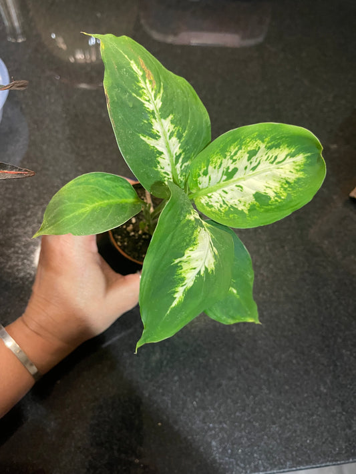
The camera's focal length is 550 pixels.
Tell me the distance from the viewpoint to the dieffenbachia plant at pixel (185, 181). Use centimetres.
43cm

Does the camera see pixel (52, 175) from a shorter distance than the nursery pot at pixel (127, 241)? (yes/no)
No

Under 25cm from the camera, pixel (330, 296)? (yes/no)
No

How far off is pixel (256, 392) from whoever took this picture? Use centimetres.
55cm

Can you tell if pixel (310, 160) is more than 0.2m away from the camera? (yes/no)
Yes

